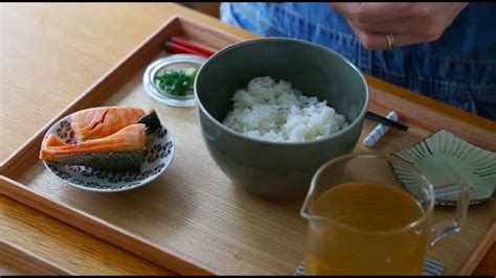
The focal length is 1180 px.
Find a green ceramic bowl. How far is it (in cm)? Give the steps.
Location: (306, 77)
Opposite edges: (209, 151), (356, 67)
Span in pixels = √((356 − 209)² + (151 − 67)²) = 169 px
True span ≈ 14.0 cm
Distance from the camera = focal length × true span / span in pixels = 1180 × 14.0 / 169 = 97.8 cm
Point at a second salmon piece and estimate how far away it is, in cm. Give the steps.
Location: (103, 121)
Opposite edges: (72, 129), (143, 112)
Span in pixels = √((143 − 72)² + (129 − 112)²) = 73 px
True span ≈ 6.1 cm
Distance from the camera = focal length × true span / span in pixels = 1180 × 6.1 / 73 = 98.6 cm
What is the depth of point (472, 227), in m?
0.949
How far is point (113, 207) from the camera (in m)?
0.950
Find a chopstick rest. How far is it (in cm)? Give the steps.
Location: (379, 131)
Opposite edges: (365, 145), (396, 113)
Span in pixels = √((396 − 365)² + (145 − 113)²) = 45 px
True span ≈ 3.9 cm
Distance from the camera = focal length × true span / span in pixels = 1180 × 3.9 / 45 = 102.3 cm
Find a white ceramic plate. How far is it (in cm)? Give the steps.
Location: (113, 178)
Opposite edges: (45, 165), (171, 161)
Span in pixels = √((171 − 45)² + (165 − 161)²) = 126 px
True span ≈ 10.3 cm
Distance from the camera = focal length × true span / span in pixels = 1180 × 10.3 / 126 = 96.5 cm
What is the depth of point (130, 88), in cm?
108.1
